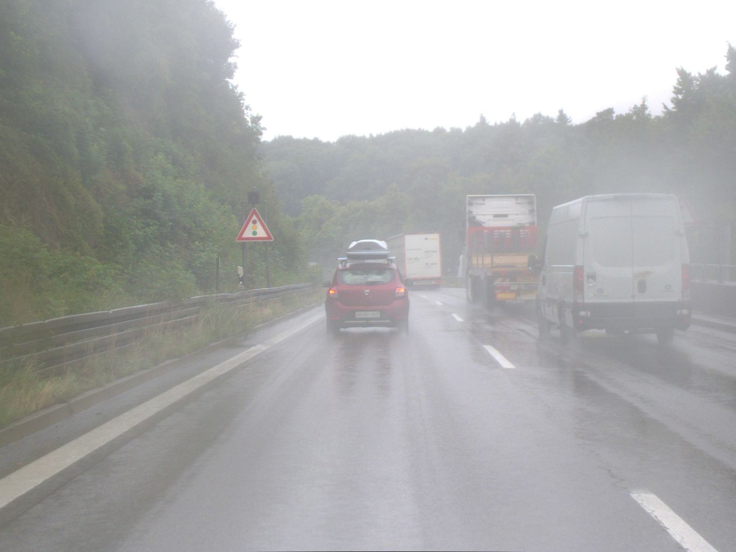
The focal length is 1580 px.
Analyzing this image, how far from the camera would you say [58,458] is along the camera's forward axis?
464 inches

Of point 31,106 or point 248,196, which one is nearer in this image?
point 31,106

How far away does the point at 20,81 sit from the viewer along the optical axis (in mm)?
45572

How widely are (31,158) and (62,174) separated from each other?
5.45ft

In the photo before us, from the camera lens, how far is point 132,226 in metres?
48.7

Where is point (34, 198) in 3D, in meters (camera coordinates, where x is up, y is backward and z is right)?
(2.07, -42.36, -8.95)

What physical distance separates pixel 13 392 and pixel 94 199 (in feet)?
102

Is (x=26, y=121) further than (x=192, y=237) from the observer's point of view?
No

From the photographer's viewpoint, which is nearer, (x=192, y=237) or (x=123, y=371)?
(x=123, y=371)

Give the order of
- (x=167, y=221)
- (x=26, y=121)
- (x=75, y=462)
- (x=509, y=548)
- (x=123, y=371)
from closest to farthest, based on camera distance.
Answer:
1. (x=509, y=548)
2. (x=75, y=462)
3. (x=123, y=371)
4. (x=26, y=121)
5. (x=167, y=221)

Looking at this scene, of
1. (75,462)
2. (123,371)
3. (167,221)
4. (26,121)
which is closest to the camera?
(75,462)

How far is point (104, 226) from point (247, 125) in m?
6.18

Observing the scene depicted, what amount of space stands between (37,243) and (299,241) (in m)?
15.6

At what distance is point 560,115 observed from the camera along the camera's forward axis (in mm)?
50631

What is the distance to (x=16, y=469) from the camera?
36.5 ft

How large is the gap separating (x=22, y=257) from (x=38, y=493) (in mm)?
21467

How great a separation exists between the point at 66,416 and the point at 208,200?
34864mm

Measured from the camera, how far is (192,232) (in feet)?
161

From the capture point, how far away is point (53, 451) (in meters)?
12.3

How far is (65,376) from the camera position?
52.2 ft

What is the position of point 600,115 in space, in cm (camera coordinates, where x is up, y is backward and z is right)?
(512, -5052, 747)

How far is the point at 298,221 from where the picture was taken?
49236 millimetres

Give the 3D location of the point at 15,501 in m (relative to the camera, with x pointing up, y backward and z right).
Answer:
(-1.40, -9.83, -2.19)
